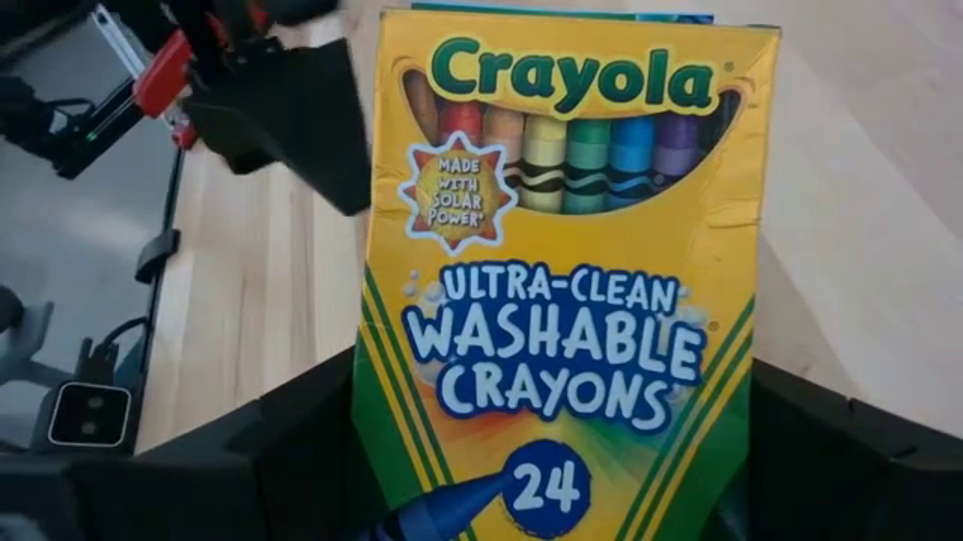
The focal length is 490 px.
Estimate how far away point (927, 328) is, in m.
0.148
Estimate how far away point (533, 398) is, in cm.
8.1
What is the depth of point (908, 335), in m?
0.150
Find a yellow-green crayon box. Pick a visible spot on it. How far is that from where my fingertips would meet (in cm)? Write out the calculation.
Where the fingertips would meet: at (531, 355), depth ≈ 10.9 cm
Yellow-green crayon box: at (549, 408), depth ≈ 8.1 cm
Forward = object depth − fingertip depth = 8.1 − 10.9 = -2.8 cm
Right of the fingertips ≈ 0.0 cm
Down from the fingertips ≈ 0.4 cm
Total distance = √(forward² + right² + down²) = √((-2.8)² + 0.0² + 0.4²) = 2.8 cm
